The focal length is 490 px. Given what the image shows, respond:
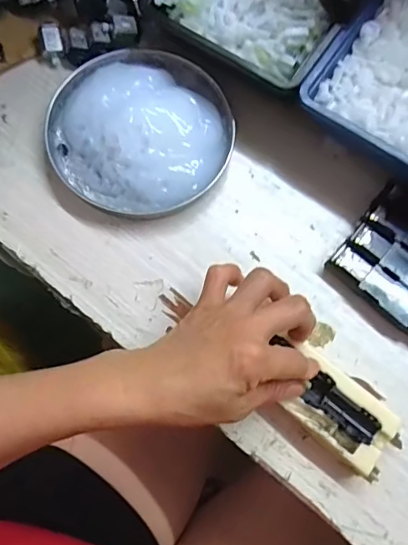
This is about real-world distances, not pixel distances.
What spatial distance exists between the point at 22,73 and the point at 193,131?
16.2 centimetres

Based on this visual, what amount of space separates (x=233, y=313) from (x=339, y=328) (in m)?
0.108

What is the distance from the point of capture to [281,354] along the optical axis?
0.284 m

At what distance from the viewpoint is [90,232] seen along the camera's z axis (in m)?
0.379

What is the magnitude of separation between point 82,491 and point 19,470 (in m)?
0.077

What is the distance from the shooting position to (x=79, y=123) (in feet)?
1.283

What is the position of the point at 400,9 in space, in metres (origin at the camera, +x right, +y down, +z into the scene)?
(0.145, -0.194, 0.365)

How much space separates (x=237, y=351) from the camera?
0.901ft

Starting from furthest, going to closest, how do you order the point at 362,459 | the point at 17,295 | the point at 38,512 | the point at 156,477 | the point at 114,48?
the point at 17,295 > the point at 38,512 > the point at 156,477 > the point at 114,48 > the point at 362,459

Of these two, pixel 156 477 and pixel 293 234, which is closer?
pixel 293 234

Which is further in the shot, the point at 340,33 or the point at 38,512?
the point at 38,512

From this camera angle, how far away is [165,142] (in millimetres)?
371

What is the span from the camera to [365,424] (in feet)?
1.074

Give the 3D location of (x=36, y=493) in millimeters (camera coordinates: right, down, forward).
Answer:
(-179, 236, 514)

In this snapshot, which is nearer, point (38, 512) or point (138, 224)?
point (138, 224)

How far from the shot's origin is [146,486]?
45.6 centimetres

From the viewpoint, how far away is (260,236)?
0.384 metres

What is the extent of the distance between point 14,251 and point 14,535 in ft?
0.684

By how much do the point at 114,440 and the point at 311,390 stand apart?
21.7 cm

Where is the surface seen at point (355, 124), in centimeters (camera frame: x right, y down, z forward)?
(10.7, -10.4, 34.9)

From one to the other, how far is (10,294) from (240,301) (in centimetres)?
95.4

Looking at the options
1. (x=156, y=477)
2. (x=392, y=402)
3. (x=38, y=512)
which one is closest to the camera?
(x=392, y=402)

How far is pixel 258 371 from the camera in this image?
0.276 metres
